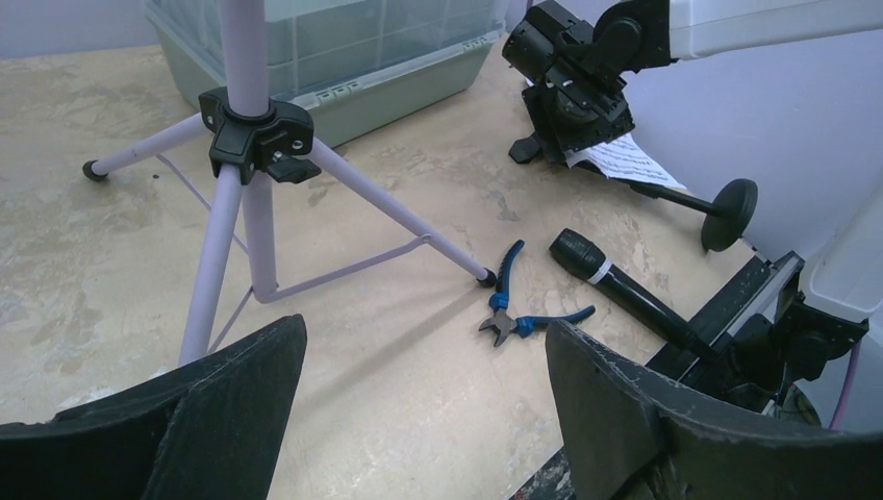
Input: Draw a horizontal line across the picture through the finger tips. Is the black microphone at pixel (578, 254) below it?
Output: no
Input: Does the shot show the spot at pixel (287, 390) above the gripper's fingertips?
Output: no
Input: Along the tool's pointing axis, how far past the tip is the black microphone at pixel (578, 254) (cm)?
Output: approx. 27.2 cm
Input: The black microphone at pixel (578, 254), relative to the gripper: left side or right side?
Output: right
